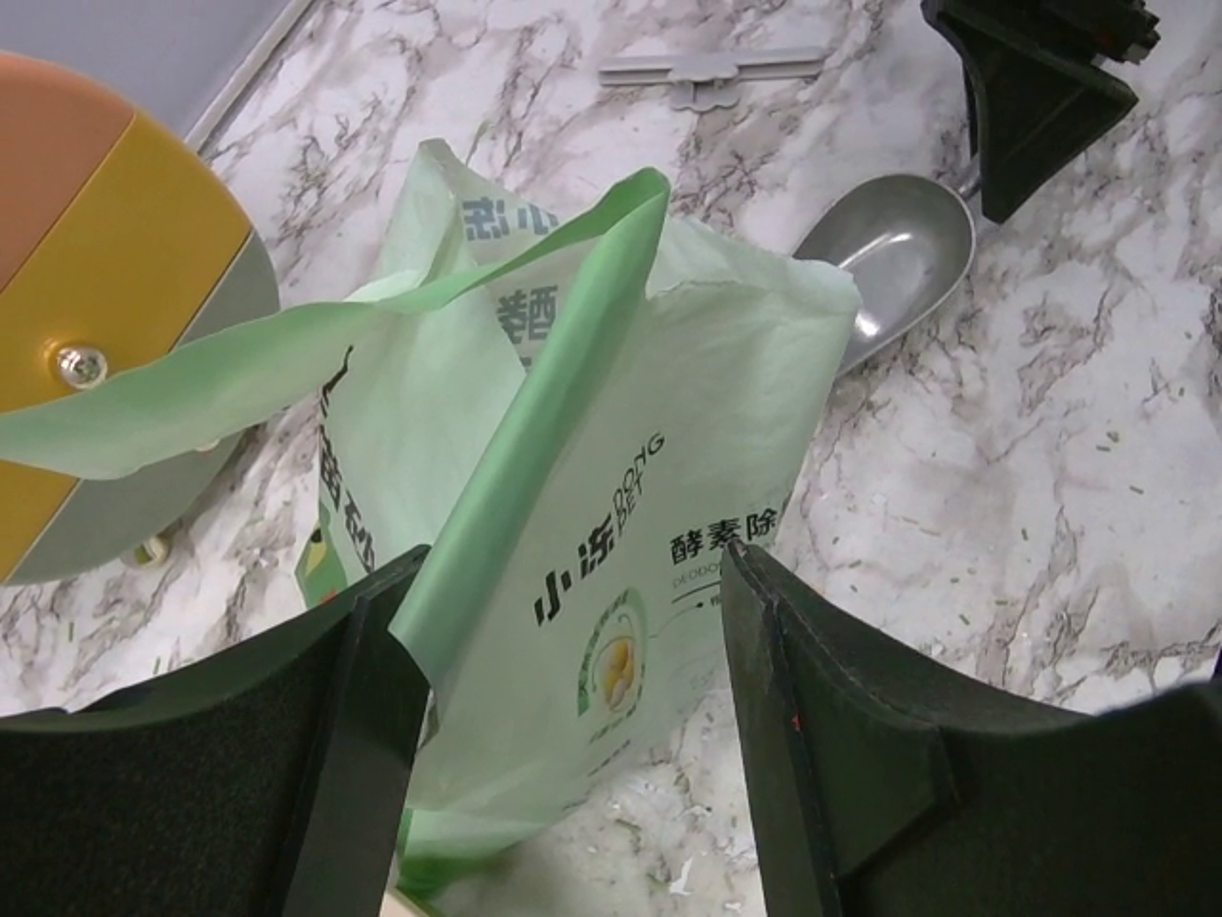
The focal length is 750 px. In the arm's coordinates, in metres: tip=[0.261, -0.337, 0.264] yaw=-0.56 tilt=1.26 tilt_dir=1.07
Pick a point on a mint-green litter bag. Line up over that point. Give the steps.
Mint-green litter bag: pixel (579, 488)
Where the gripper would land: (646, 634)
Offset right in the image: about -0.006 m
Offset up in the image: about 0.025 m
Image right, in the arm's axes = (cos(yaw), sin(yaw)) = (cos(-0.56), sin(-0.56)) = (0.847, -0.531)
Image up, in the arm's axes = (-sin(yaw), cos(yaw)) = (0.531, 0.847)
Move = offset right * image right + offset up * image up = -0.006 * (0.847, -0.531) + 0.025 * (0.531, 0.847) = (0.008, 0.024) m
New position = tip + move = (0.261, -0.337) + (0.008, 0.024) = (0.269, -0.313) m
Length of the move = sqrt(0.008^2 + 0.024^2) = 0.025 m
Lined up to begin with (within 0.02 m)? 0.025 >= 0.02, so no
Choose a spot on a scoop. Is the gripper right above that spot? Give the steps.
Scoop: pixel (902, 230)
Where the gripper would land: (646, 634)
Offset right in the image: about 0.129 m
Offset up in the image: about 0.234 m
Image right, in the arm's axes = (cos(yaw), sin(yaw)) = (cos(-0.56), sin(-0.56)) = (0.847, -0.531)
Image up, in the arm's axes = (-sin(yaw), cos(yaw)) = (0.531, 0.847)
Move = offset right * image right + offset up * image up = 0.129 * (0.847, -0.531) + 0.234 * (0.531, 0.847) = (0.234, 0.130) m
New position = tip + move = (0.261, -0.337) + (0.234, 0.130) = (0.495, -0.207) m
Length of the move = sqrt(0.234^2 + 0.130^2) = 0.268 m
Lined up (within 0.02 m)? 0.268 >= 0.02, so no
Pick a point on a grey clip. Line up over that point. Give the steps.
Grey clip: pixel (701, 81)
Where the gripper would land: (646, 634)
Offset right in the image: about 0.025 m
Offset up in the image: about 0.379 m
Image right, in the arm's axes = (cos(yaw), sin(yaw)) = (cos(-0.56), sin(-0.56)) = (0.847, -0.531)
Image up, in the arm's axes = (-sin(yaw), cos(yaw)) = (0.531, 0.847)
Move = offset right * image right + offset up * image up = 0.025 * (0.847, -0.531) + 0.379 * (0.531, 0.847) = (0.222, 0.308) m
New position = tip + move = (0.261, -0.337) + (0.222, 0.308) = (0.483, -0.029) m
Length of the move = sqrt(0.222^2 + 0.308^2) = 0.380 m
Lined up to begin with (within 0.02 m)? 0.380 >= 0.02, so no
